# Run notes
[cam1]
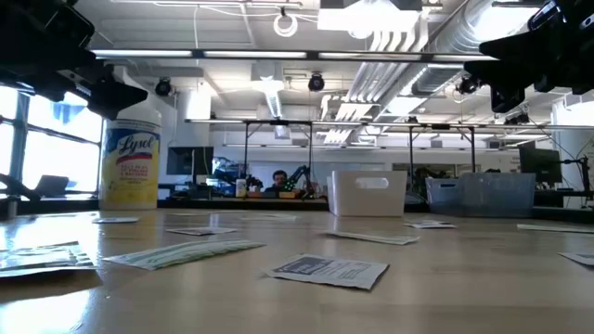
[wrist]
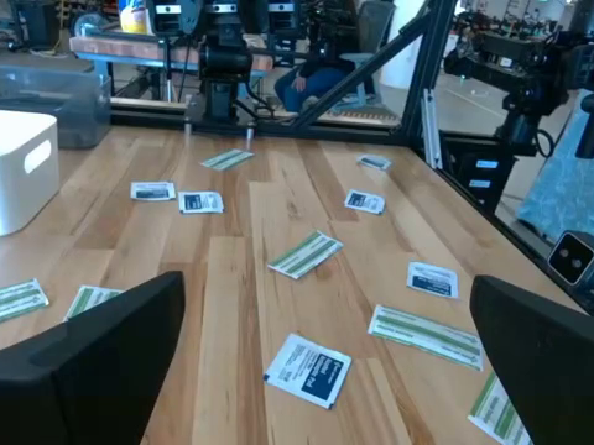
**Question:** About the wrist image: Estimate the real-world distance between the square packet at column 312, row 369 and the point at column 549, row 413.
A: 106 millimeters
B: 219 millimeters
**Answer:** B: 219 millimeters

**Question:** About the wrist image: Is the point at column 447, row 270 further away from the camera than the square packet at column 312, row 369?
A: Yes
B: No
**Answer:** A: Yes

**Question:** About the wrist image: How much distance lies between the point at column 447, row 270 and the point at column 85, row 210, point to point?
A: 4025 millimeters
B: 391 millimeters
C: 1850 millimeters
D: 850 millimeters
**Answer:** B: 391 millimeters

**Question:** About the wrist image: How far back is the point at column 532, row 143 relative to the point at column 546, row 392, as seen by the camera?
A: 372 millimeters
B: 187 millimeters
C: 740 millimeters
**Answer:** C: 740 millimeters

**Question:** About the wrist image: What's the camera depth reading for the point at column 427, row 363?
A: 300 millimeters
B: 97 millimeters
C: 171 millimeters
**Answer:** A: 300 millimeters

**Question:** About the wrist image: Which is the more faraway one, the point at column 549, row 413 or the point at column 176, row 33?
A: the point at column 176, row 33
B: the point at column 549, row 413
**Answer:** A: the point at column 176, row 33

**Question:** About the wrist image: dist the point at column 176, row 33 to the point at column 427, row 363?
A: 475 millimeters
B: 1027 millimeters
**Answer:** A: 475 millimeters

